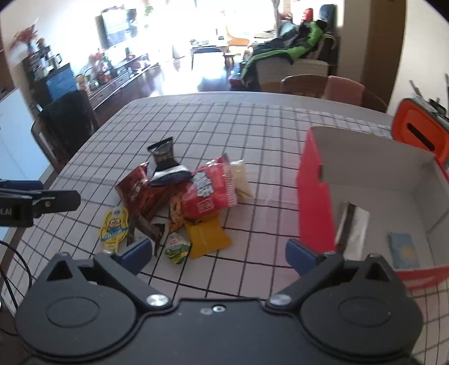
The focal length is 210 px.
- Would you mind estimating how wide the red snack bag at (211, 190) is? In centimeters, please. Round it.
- approximately 8 cm
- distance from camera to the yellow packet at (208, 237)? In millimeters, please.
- approximately 273 mm
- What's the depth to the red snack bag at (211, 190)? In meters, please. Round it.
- approximately 0.28 m
